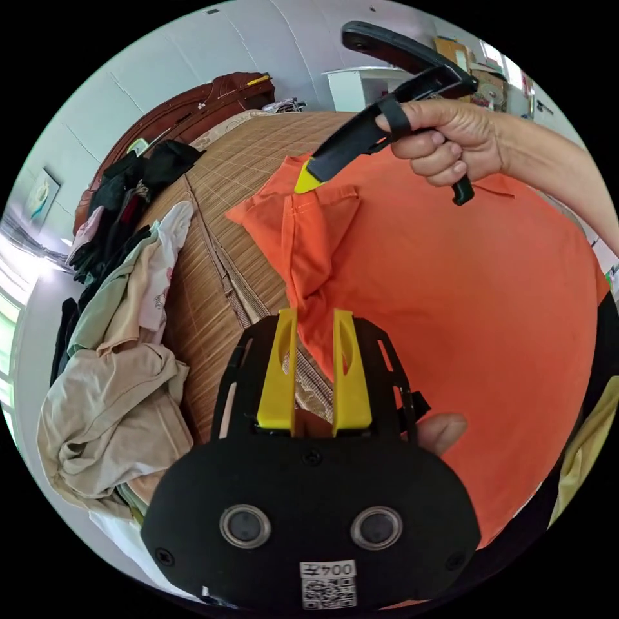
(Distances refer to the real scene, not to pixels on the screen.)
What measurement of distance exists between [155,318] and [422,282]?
0.53m

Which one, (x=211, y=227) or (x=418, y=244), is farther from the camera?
(x=211, y=227)

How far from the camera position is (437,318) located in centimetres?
23.0

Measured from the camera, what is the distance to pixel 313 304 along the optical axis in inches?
10.40

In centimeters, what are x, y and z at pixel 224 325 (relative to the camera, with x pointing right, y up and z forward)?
(-17.2, -1.6, 32.7)

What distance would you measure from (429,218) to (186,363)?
0.58 m

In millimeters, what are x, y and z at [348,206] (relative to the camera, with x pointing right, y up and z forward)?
(70, 225, 329)

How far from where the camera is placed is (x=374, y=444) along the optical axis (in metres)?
0.05

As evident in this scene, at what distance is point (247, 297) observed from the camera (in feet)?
1.08

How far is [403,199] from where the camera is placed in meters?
0.31

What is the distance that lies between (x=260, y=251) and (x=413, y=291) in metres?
0.30

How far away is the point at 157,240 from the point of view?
15.35 inches

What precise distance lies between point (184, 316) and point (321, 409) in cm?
36.6

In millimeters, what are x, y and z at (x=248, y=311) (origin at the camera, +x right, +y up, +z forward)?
(-119, 11, 321)

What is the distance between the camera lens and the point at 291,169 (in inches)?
16.83

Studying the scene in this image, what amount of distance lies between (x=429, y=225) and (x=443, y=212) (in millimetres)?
63

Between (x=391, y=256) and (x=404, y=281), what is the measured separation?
1.94 inches

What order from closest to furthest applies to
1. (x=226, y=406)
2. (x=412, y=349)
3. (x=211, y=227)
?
(x=226, y=406) < (x=412, y=349) < (x=211, y=227)

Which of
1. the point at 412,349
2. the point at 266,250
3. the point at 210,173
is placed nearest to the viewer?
the point at 412,349

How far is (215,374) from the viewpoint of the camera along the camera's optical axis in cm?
30.0

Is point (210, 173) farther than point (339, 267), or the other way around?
point (210, 173)

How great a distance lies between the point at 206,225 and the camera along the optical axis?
0.47m

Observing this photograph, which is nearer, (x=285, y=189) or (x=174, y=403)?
(x=174, y=403)
